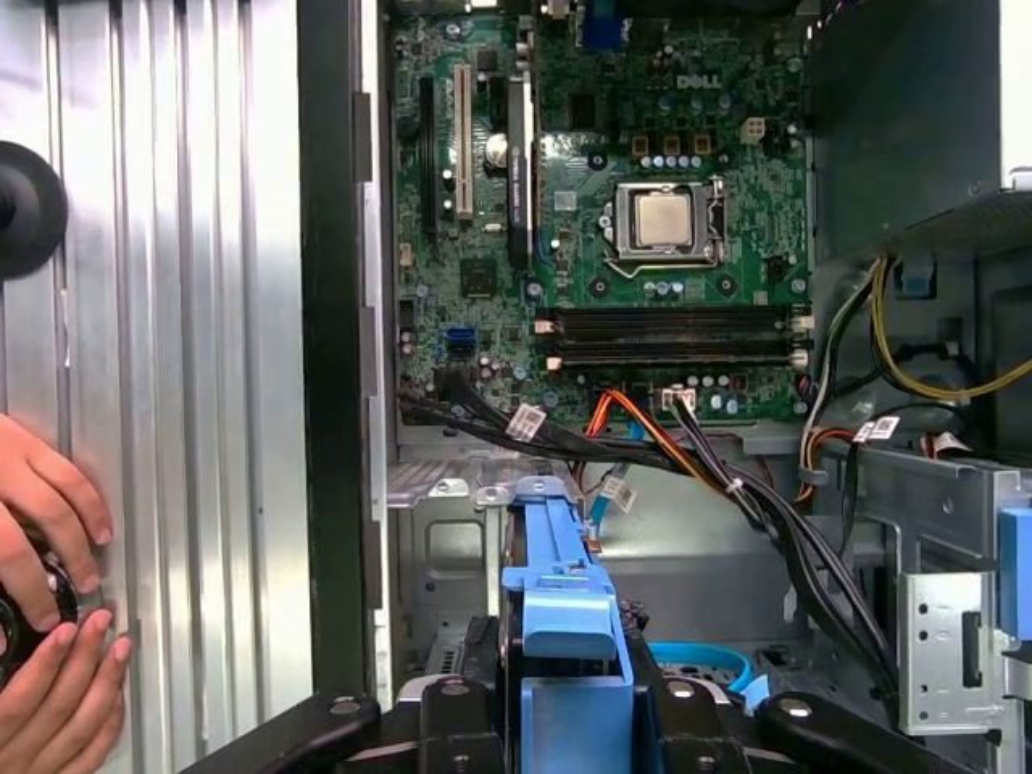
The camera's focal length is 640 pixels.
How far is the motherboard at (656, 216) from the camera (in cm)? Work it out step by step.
Real size ~ 24.3 cm
Edge pixels: (397, 219), (805, 215)
Apparent size = sqrt((805 - 397)**2 + (219 - 215)**2) = 408 px
Distance = focal length * real size / apparent size = 640 * 24.3 / 408 = 38.1 cm
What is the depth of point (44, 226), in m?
0.390
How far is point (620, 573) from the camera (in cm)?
39.8
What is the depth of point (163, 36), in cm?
39.6
